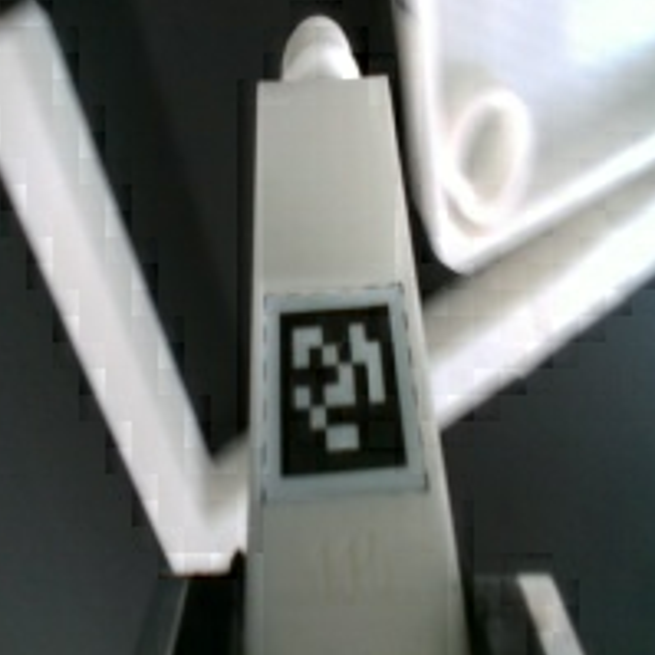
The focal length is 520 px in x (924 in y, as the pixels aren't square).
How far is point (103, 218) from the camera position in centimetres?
22.8

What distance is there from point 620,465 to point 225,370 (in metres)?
0.223

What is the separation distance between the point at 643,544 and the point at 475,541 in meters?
0.106

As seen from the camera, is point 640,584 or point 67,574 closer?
point 67,574

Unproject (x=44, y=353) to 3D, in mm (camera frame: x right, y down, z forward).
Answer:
(-132, 7, 242)

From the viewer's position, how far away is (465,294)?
25.8 cm

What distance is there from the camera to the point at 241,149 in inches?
9.07

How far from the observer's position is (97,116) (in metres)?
0.220

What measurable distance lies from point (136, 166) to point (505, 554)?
0.757 ft

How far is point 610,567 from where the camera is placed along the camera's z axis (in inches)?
12.38

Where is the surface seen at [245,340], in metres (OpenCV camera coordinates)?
(-0.040, 0.004, 0.251)

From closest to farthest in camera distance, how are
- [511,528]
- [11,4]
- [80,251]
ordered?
[11,4] < [80,251] < [511,528]

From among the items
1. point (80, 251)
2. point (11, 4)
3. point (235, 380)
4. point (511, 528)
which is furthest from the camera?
point (511, 528)

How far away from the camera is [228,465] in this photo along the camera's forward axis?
26.4cm

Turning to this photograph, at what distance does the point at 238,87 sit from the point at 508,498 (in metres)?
0.192

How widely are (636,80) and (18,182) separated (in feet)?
0.912

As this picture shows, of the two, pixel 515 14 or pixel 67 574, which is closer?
pixel 515 14

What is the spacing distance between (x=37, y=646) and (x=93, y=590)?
3.7 centimetres

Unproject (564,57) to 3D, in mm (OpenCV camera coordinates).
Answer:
(108, -69, 239)

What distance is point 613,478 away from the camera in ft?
0.983

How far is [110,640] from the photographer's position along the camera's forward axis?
0.927ft

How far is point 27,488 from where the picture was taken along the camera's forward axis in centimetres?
25.7

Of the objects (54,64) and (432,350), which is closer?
(54,64)
